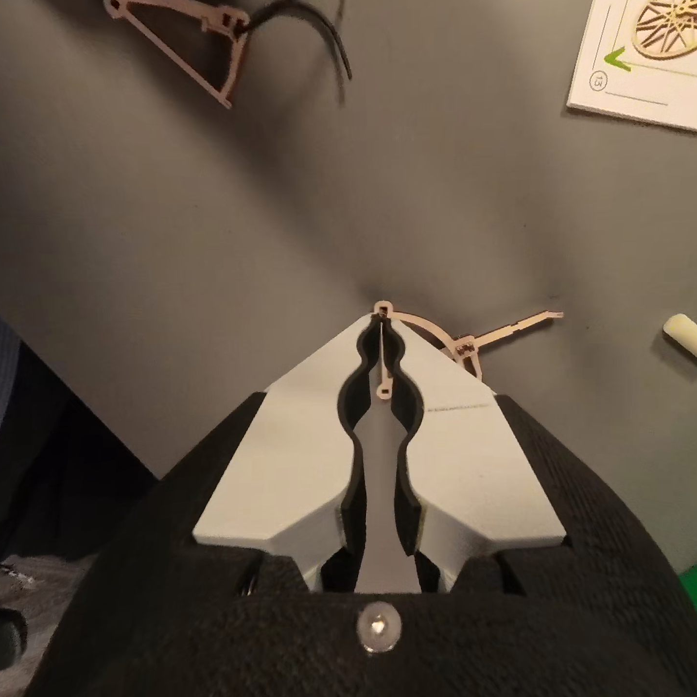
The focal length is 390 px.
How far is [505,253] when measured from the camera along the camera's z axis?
155mm

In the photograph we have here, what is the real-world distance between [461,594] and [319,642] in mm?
20

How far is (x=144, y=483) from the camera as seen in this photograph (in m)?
0.323

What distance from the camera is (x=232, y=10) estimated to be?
0.134m

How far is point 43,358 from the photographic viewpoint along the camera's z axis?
18.8 centimetres

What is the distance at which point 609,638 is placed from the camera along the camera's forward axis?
0.046m

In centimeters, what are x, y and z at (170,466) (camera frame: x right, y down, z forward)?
(-8.6, 5.9, 20.2)

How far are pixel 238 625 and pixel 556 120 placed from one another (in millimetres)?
173

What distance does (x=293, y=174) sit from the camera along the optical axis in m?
0.154

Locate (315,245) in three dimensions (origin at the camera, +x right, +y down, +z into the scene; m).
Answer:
(-0.012, -0.042, 0.161)

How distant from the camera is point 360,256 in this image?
0.161 m

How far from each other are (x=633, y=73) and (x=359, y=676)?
0.618ft

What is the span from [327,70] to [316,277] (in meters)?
0.073

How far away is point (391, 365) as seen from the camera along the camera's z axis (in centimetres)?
12.9

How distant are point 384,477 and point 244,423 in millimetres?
121

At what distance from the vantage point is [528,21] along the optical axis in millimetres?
131

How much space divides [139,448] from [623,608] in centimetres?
20.4

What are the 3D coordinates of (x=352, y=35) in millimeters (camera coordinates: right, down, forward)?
(2, -108, 138)
